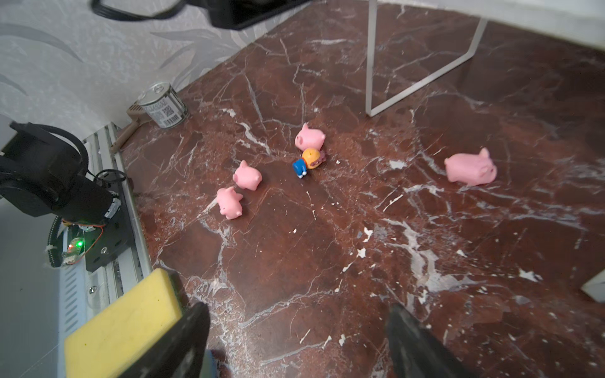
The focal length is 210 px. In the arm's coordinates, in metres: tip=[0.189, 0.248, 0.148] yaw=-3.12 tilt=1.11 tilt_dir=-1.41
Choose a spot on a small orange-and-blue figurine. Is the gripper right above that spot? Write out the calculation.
Small orange-and-blue figurine: at (314, 156)
Going straight down, the gripper lands at: (330, 335)
Offset right in the picture ≈ 0.000 m
Offset up in the picture ≈ 0.195 m
Picture right, in the arm's axes = (cos(yaw), sin(yaw)) = (cos(-3.12), sin(-3.12)) = (-1.000, -0.022)
Picture up, in the arm's axes = (-sin(yaw), cos(yaw)) = (0.022, -1.000)
Move = offset right × picture right + offset up × picture up = 0.000 × (-1.000, -0.022) + 0.195 × (0.022, -1.000) = (0.004, -0.195) m
New position = tip + move = (0.189, 0.248) + (0.004, -0.195) = (0.193, 0.053) m
Distance to move = √(0.004² + (-0.195)²) = 0.195 m
Lined up (within 0.02 m)? 0.195 ≥ 0.02, so no
